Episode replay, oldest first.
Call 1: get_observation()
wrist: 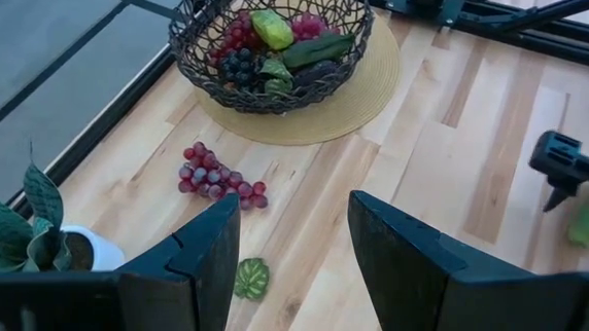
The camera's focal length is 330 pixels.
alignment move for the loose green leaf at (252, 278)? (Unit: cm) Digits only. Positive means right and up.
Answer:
[-2.5, -23.6]
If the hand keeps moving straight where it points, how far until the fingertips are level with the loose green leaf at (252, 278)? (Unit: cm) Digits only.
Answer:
23.5
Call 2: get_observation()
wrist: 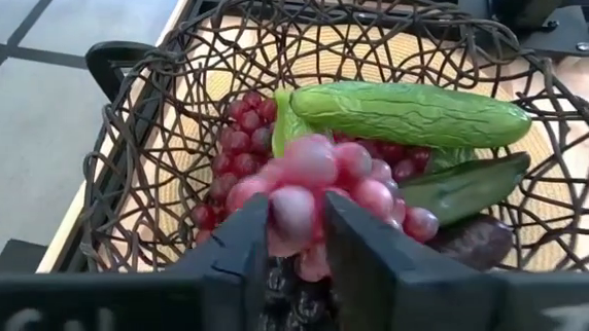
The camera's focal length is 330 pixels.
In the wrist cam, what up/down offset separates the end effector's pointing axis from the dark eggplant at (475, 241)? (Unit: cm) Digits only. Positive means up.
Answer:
-6.8
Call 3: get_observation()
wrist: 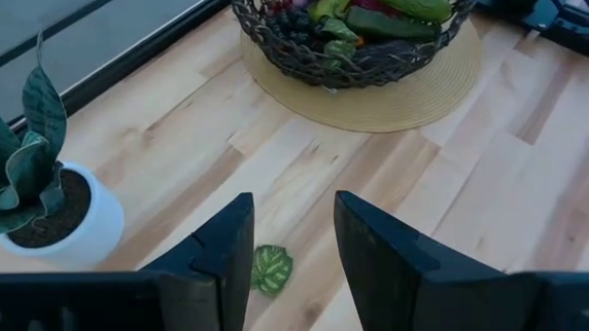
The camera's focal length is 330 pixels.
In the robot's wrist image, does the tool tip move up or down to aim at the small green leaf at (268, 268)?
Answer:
down
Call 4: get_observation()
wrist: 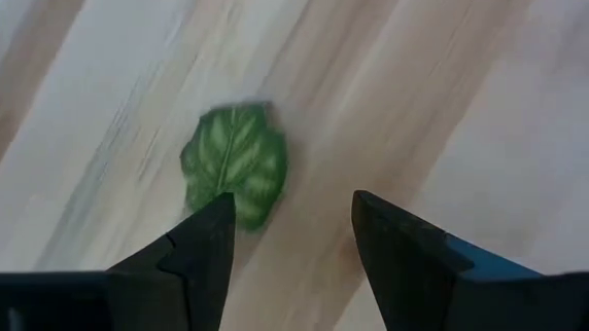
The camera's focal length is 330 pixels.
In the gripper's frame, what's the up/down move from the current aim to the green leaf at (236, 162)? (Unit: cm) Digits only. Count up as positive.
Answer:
+0.6
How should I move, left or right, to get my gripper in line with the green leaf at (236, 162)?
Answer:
left
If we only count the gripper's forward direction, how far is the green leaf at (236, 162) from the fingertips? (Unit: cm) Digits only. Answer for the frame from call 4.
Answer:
2.3
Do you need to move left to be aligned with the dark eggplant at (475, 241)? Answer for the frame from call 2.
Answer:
no
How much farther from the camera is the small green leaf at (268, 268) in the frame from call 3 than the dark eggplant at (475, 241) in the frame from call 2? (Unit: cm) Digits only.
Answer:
13.6
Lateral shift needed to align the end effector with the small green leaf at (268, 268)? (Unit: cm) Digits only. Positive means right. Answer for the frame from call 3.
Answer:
-0.5
